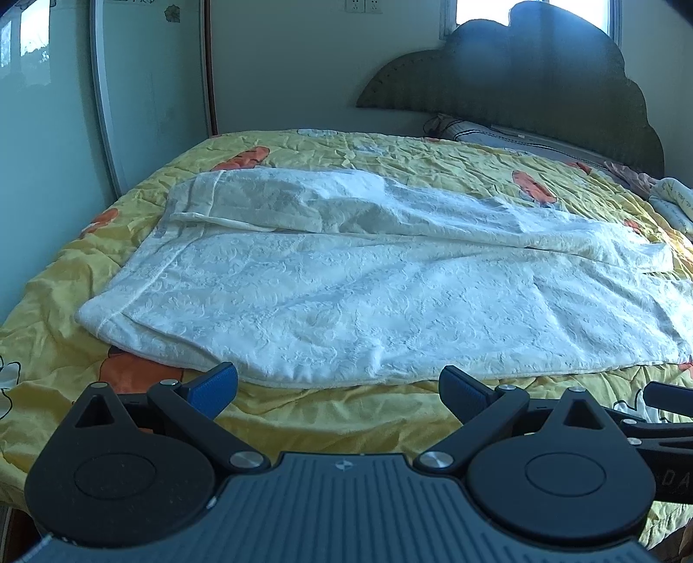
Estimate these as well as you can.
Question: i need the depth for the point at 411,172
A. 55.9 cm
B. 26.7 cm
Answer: A

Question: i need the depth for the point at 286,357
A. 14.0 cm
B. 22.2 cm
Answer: B

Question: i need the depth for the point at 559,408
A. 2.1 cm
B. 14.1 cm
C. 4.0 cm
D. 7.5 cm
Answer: D

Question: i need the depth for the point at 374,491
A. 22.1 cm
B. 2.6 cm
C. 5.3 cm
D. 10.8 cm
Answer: C

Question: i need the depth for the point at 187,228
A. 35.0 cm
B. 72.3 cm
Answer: A

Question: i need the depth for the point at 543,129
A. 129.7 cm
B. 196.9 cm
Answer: A

